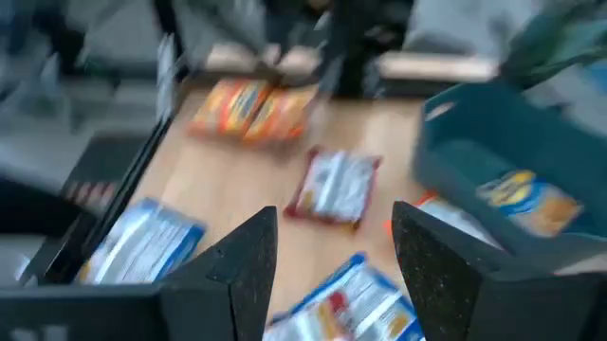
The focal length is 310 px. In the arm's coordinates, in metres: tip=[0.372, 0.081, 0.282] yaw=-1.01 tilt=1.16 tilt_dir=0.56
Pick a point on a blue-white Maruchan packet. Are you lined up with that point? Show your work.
Blue-white Maruchan packet: pixel (150, 242)
Going straight down, the gripper lands: below the image
Gap right in the image ≈ -0.195 m
Gap up in the image ≈ 0.137 m
Image right, in the arm's axes = (cos(yaw), sin(yaw)) = (cos(-1.01), sin(-1.01)) = (0.532, -0.847)
Image up, in the arm's axes = (-sin(yaw), cos(yaw)) = (0.847, 0.532)
Move = gap right · image right + gap up · image up = -0.195 · (0.532, -0.847) + 0.137 · (0.847, 0.532) = (0.012, 0.238) m
Target = tip + move = (0.372, 0.081) + (0.012, 0.238) = (0.384, 0.319) m
Distance to move = √(0.012² + 0.238²) = 0.238 m
Lined up (within 0.02 m)? 0.238 ≥ 0.02, so no
